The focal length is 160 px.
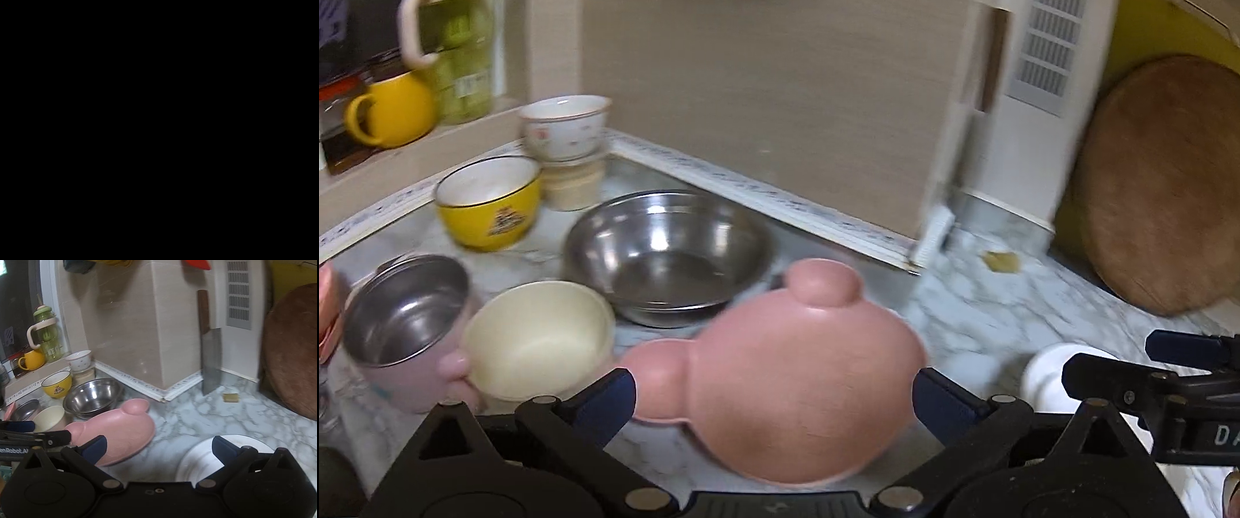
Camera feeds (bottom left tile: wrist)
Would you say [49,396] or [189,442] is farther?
[49,396]

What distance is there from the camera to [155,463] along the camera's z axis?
0.961ft

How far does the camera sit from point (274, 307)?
282 mm

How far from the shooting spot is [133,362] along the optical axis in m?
0.432

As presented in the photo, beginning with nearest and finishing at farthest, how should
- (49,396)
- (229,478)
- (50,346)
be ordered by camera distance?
(229,478)
(49,396)
(50,346)

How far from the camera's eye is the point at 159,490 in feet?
0.174

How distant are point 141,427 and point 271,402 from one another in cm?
39.2

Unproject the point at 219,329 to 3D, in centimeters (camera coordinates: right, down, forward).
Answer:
(17.3, -17.2, 42.4)

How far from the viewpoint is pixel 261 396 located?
44.6 centimetres

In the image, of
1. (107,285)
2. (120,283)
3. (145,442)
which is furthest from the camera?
(107,285)

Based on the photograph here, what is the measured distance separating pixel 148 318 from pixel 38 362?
1.751ft

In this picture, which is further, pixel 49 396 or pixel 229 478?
pixel 49 396

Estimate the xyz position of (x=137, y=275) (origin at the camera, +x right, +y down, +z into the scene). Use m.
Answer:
(-0.046, -0.240, 0.281)

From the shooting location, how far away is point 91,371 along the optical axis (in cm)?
61.9

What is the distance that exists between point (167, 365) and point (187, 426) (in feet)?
0.488

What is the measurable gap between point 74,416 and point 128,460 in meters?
0.246

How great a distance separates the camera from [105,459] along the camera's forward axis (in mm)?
300

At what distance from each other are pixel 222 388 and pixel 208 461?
29.7 cm

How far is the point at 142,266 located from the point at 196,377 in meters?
0.321

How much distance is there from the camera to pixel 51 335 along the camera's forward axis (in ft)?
1.836

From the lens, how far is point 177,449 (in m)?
0.318

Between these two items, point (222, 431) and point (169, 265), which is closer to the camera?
point (169, 265)

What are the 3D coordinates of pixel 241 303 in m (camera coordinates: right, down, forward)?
(0.226, -0.239, 0.363)
